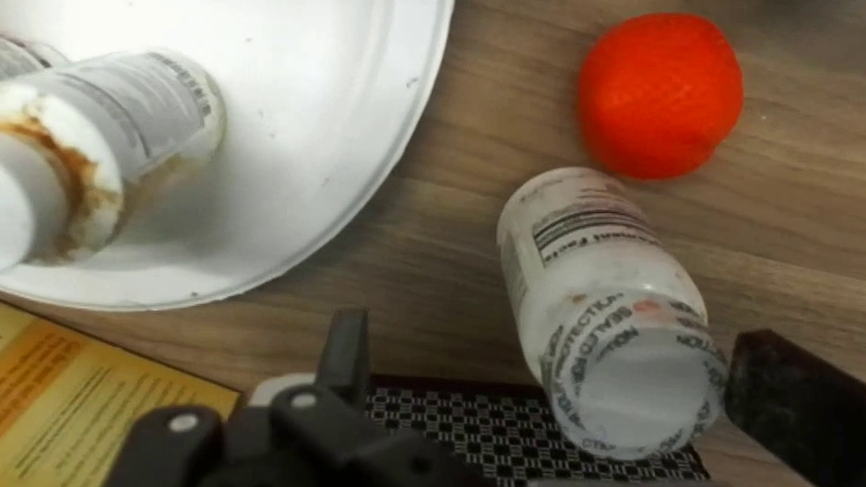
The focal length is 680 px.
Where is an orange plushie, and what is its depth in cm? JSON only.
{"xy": [658, 95], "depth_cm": 16.8}
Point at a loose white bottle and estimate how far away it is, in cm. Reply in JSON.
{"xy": [595, 275], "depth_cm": 15.1}
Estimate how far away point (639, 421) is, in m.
0.142
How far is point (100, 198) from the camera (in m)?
0.144
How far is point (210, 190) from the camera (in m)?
0.220
